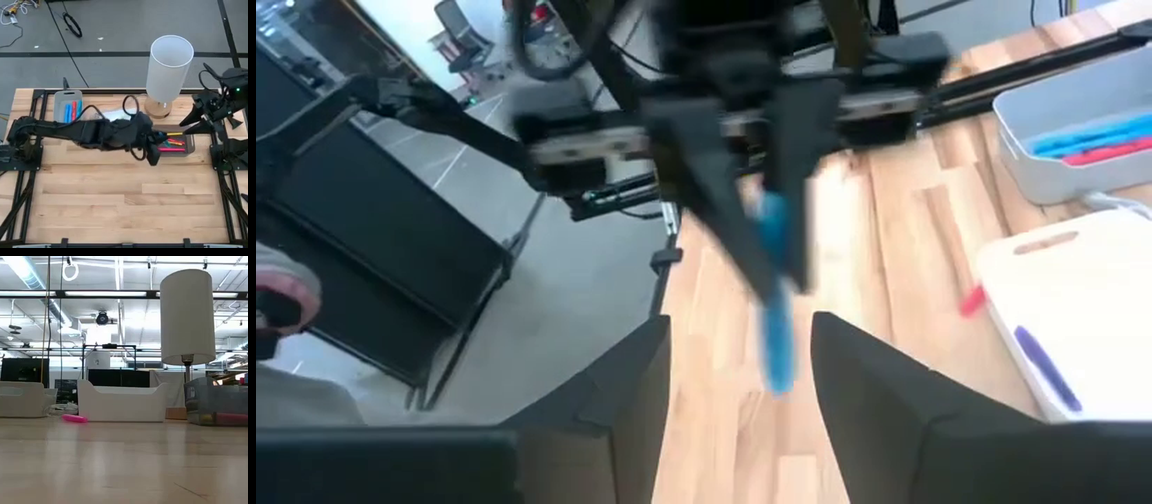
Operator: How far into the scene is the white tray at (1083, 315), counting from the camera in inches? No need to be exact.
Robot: 18 inches
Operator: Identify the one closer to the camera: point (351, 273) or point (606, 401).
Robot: Point (606, 401)
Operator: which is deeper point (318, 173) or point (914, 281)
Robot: Point (318, 173)
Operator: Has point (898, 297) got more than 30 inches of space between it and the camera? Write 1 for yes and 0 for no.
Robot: 0
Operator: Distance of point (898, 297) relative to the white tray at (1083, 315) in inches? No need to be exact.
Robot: 7 inches
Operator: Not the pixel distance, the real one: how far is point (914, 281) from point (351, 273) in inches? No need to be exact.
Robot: 94 inches
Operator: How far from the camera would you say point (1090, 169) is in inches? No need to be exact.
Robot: 19 inches
